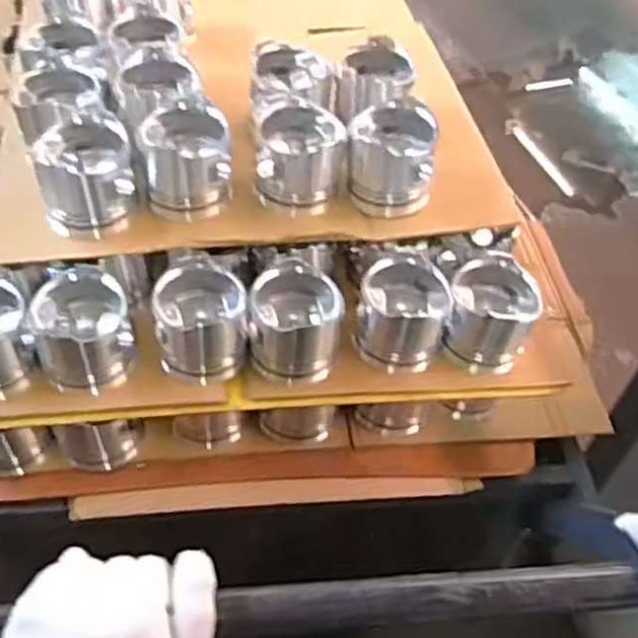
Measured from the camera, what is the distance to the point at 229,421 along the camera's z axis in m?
0.807

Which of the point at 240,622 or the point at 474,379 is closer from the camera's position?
the point at 240,622

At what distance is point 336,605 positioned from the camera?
51.2 cm

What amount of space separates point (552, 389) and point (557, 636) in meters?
0.782

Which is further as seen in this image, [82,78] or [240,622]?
[82,78]

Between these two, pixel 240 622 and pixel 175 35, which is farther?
pixel 175 35

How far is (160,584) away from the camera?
18.84 inches

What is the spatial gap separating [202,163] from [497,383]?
0.376 meters

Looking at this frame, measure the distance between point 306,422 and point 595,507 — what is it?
1.038ft

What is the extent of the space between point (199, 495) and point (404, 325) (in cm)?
29.0

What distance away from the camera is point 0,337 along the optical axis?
0.676m

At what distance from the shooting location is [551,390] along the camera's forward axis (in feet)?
2.533

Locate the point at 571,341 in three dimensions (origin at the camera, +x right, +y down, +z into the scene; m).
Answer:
(0.313, 0.028, 0.937)

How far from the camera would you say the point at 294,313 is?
0.763m

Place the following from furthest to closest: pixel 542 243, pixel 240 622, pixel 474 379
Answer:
pixel 542 243
pixel 474 379
pixel 240 622

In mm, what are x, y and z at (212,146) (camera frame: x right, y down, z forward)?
(-104, -168, 727)

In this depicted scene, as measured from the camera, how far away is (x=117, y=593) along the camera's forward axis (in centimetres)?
47.2

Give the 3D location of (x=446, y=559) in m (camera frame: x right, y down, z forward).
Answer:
(0.174, 0.329, 1.026)

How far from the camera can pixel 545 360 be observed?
78.4cm

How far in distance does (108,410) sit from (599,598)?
1.503 feet

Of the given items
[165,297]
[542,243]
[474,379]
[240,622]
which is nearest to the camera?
[240,622]

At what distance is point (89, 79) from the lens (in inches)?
30.27

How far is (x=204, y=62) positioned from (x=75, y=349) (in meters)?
0.552
